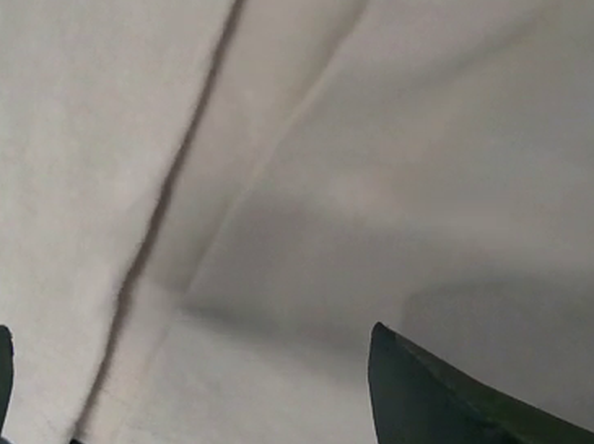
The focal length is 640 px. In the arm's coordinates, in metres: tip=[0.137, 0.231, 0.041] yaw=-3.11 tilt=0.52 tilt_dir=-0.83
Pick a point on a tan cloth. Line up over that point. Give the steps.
Tan cloth: pixel (451, 142)
Where the gripper would land: (228, 286)
Offset right in the picture: about 0.050 m
Offset up in the picture: about 0.045 m
Picture right, in the arm's axes = (cos(yaw), sin(yaw)) = (cos(-3.11), sin(-3.11)) = (-1.000, -0.032)
Picture up, in the arm's axes = (-sin(yaw), cos(yaw)) = (0.032, -1.000)
Move = offset right * picture right + offset up * picture up = 0.050 * (-1.000, -0.032) + 0.045 * (0.032, -1.000) = (-0.049, -0.047) m
New position = tip + move = (0.137, 0.231) + (-0.049, -0.047) = (0.088, 0.184) m
Distance to move = sqrt((-0.049)^2 + (-0.047)^2) = 0.068 m
Already lined up (within 0.02 m)? 0.068 >= 0.02, so no
